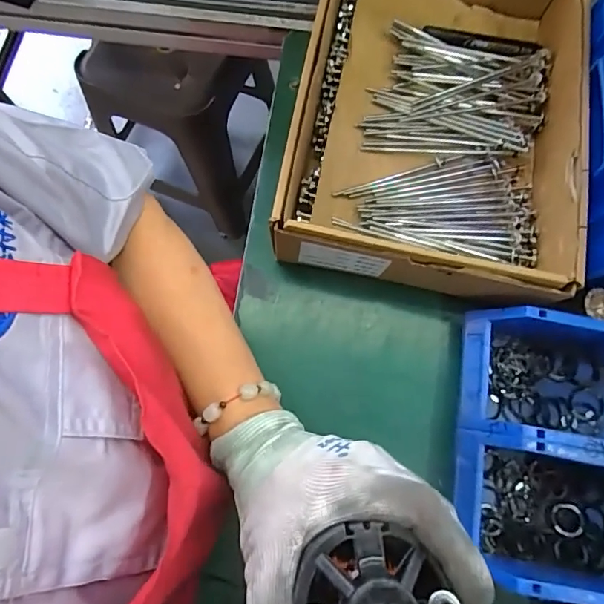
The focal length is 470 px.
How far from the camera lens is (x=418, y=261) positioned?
40.8 cm

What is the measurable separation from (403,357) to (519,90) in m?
0.310

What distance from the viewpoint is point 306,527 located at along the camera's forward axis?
23.7 centimetres

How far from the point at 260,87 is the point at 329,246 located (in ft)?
3.143

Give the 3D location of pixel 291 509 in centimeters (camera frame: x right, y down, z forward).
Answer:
(-0.5, 10.0, 24.2)

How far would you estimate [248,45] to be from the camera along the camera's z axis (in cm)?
59.4

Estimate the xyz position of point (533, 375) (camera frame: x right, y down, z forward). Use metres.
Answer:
(0.221, 0.067, 0.471)

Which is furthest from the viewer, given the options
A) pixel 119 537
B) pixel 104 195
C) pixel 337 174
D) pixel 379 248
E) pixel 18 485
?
pixel 337 174

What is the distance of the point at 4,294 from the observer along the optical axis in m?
0.197

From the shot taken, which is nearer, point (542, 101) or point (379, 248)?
point (379, 248)

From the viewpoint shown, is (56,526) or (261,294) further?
(261,294)

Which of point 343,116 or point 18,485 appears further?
point 343,116

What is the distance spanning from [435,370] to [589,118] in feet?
0.910

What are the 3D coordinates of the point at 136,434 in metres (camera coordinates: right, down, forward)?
(-0.082, 0.064, 0.238)

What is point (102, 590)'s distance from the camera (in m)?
0.242

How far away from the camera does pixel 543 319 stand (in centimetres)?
41.8

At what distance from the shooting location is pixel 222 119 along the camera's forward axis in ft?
2.825

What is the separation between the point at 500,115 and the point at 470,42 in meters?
0.091

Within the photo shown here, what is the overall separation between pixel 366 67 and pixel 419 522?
0.444 metres

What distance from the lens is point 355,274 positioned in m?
0.485

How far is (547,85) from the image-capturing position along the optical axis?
19.92 inches

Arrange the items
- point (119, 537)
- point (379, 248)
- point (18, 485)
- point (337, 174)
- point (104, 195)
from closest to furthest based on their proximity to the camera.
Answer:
point (18, 485)
point (119, 537)
point (104, 195)
point (379, 248)
point (337, 174)

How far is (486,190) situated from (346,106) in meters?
0.168
